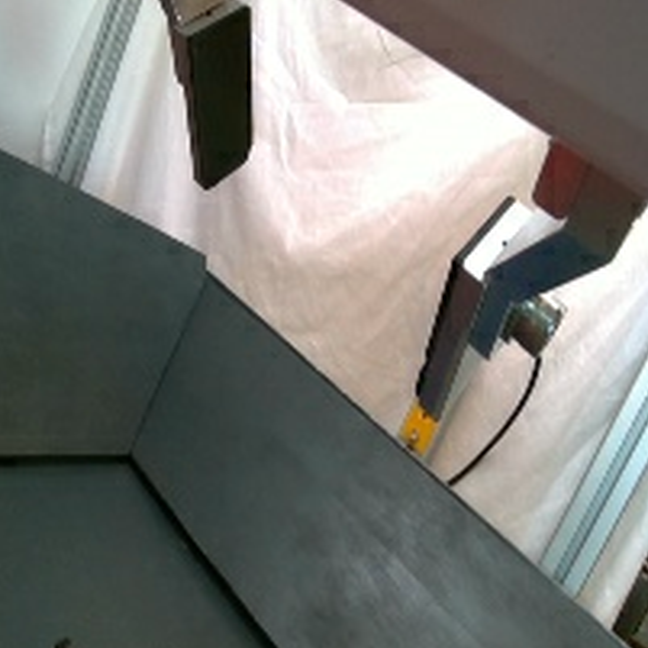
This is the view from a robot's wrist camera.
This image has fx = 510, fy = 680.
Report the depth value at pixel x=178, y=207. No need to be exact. It's roughly 82 cm from the lens.
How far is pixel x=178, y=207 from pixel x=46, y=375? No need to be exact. Estimated: 43 cm.
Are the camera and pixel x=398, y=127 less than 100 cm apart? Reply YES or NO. YES
